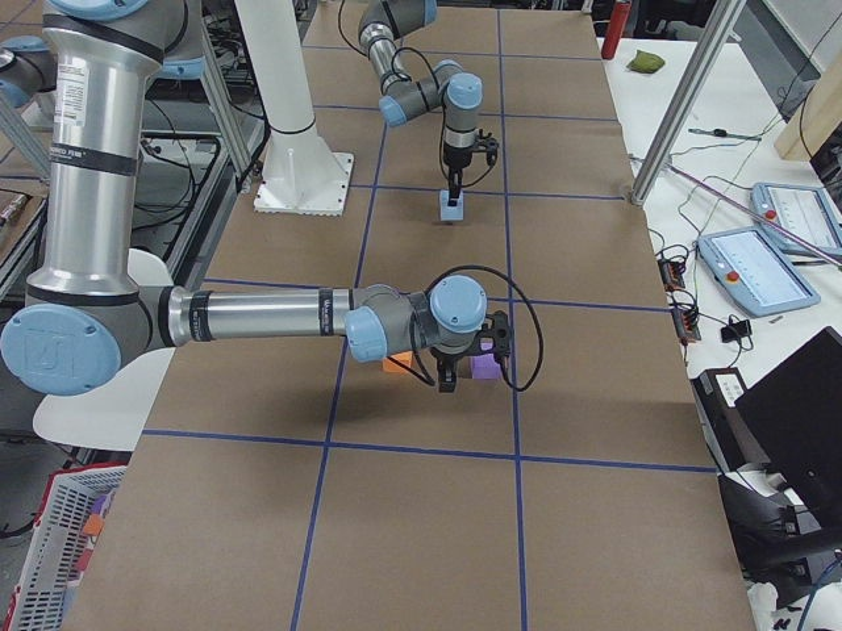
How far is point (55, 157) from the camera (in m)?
0.543
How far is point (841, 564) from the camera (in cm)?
95.7
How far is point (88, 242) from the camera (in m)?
0.562
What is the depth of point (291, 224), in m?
1.387
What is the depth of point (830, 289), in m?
1.389
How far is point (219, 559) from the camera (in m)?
0.895
